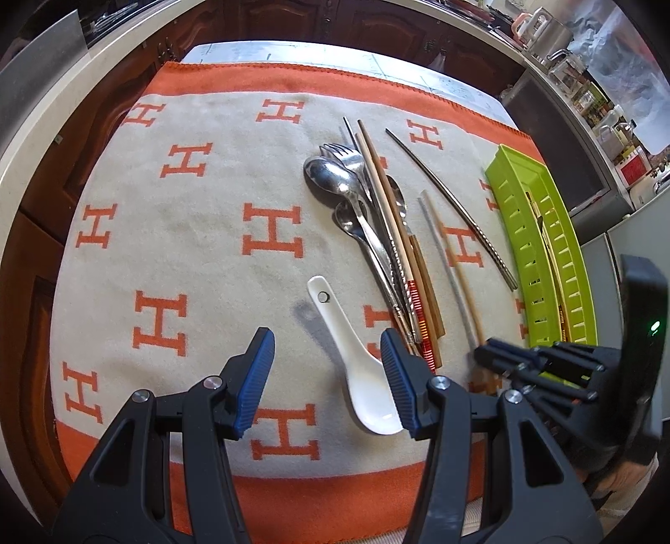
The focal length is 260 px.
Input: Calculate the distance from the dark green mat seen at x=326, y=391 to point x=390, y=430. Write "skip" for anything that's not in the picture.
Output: skip
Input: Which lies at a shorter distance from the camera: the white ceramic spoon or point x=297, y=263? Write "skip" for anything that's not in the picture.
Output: The white ceramic spoon is nearer the lens.
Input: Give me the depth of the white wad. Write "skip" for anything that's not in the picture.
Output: skip
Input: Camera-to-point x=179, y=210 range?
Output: That's 17.8 cm.
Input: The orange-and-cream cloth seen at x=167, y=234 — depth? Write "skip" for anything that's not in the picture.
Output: Looks like 16.9 cm.
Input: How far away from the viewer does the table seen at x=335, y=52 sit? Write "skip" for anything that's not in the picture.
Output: Looks like 32.4 cm.
